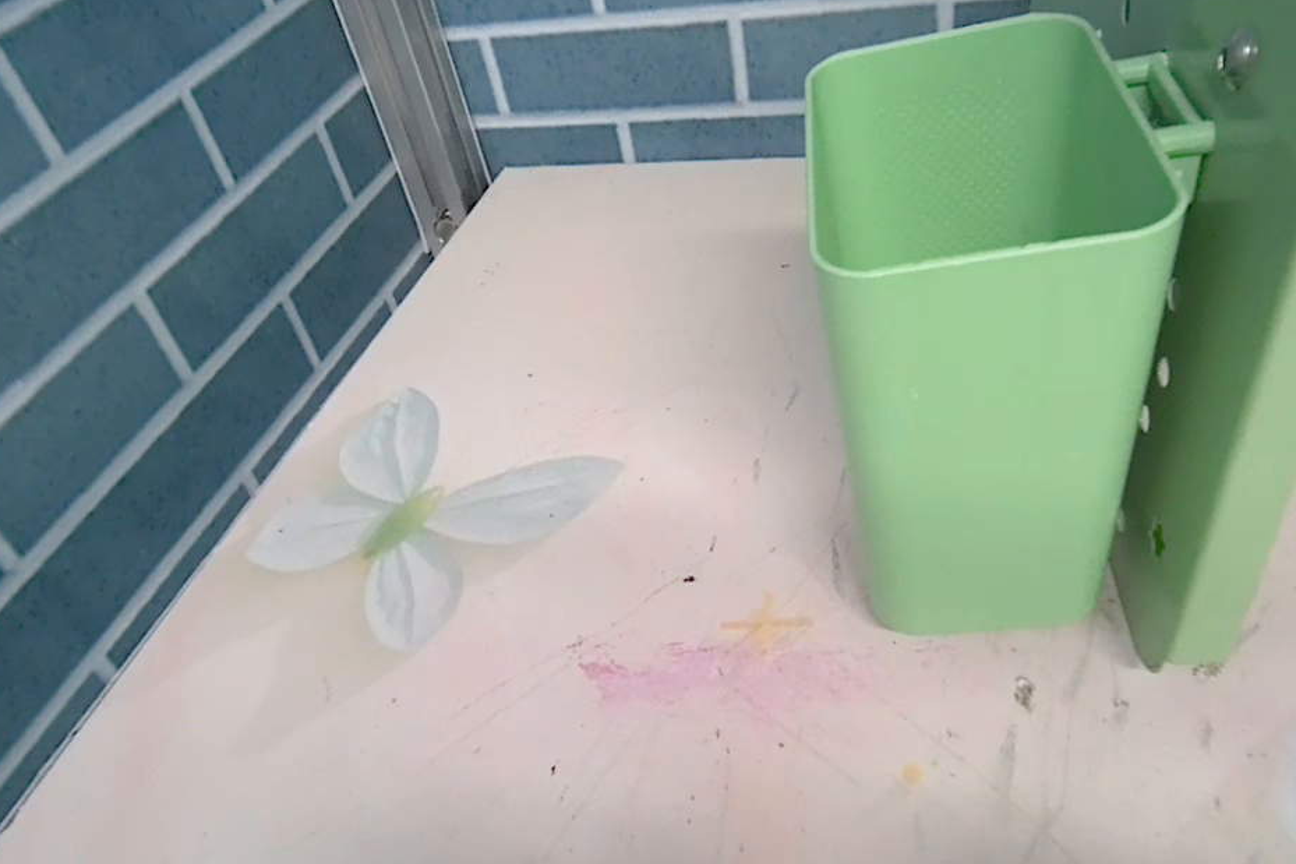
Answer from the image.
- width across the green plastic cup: 5.7 centimetres
